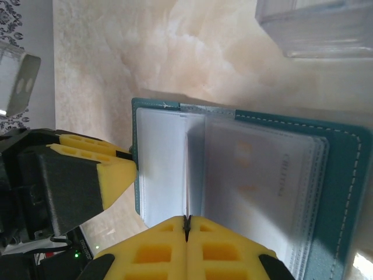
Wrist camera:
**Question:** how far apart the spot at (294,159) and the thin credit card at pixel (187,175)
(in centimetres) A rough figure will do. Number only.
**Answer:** 7

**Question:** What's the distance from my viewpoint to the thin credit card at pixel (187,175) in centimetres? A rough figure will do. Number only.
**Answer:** 14

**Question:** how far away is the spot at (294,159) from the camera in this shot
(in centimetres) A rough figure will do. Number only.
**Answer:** 9

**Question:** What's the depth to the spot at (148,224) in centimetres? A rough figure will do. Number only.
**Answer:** 19

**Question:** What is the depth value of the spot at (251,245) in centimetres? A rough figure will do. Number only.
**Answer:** 7

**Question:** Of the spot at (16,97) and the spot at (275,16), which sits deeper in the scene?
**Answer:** spot at (16,97)

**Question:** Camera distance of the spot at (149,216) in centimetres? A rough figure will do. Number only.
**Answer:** 19

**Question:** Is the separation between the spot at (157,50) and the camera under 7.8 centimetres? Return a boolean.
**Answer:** False

